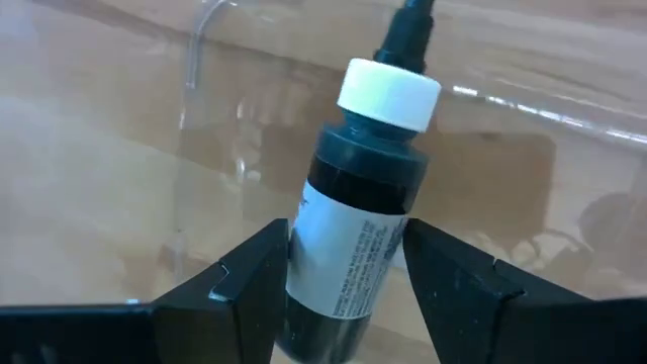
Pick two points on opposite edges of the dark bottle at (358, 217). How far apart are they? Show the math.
Real size ≈ 3.0 cm
Endpoints: (302, 201), (401, 230)
Apparent size = √((401 - 302)² + (230 - 201)²) = 103 px
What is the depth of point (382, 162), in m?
0.085
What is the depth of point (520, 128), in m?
0.113
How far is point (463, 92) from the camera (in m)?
0.113
